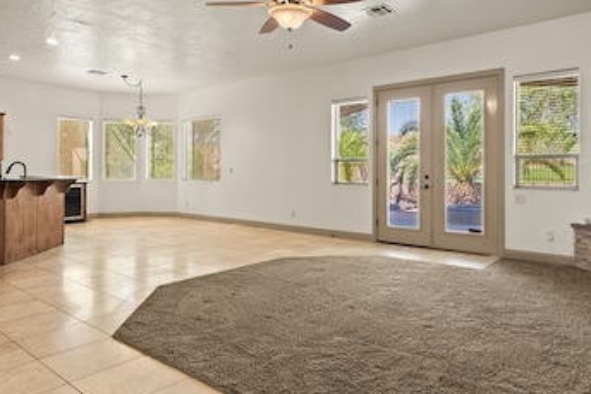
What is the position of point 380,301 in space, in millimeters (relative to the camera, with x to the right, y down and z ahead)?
(784, 925, 3879)

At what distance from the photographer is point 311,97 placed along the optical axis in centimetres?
777

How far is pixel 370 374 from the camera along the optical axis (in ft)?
8.30

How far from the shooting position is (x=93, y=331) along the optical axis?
10.9ft

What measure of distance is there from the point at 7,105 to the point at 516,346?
10024 millimetres

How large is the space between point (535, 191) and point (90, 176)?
9.39m

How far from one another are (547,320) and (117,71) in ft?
26.0

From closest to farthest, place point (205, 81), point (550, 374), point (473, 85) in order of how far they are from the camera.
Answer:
1. point (550, 374)
2. point (473, 85)
3. point (205, 81)

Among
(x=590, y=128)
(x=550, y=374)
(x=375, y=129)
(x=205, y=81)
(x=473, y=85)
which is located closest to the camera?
(x=550, y=374)

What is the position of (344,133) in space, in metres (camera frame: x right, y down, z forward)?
(0.90, -1.18, 7.45)

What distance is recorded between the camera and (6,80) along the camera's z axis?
8.88m

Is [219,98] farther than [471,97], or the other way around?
[219,98]

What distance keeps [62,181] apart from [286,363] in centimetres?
529

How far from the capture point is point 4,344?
3.09m

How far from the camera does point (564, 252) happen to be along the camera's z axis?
5.23 meters

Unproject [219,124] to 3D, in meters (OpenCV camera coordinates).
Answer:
(-1.72, -1.71, 9.67)

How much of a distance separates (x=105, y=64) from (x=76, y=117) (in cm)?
302

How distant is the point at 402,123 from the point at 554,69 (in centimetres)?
224

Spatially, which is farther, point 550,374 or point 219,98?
point 219,98

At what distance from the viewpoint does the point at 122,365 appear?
109 inches

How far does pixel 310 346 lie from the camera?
294 centimetres

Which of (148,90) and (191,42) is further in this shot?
(148,90)

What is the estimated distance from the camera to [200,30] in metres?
5.57
